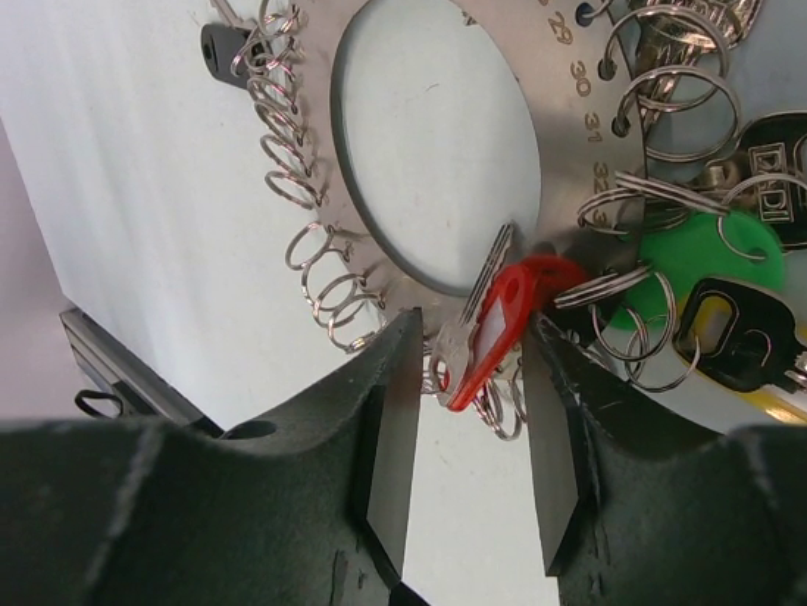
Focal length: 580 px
1. For horizontal centring in the photo, must the small black-headed key at 759,352 travel left or right?
left
2. Estimate from the photo: is the red-tagged key at 531,283 more than 4 centimeters from the gripper's fingertips in a straight line? Yes or no?
No.
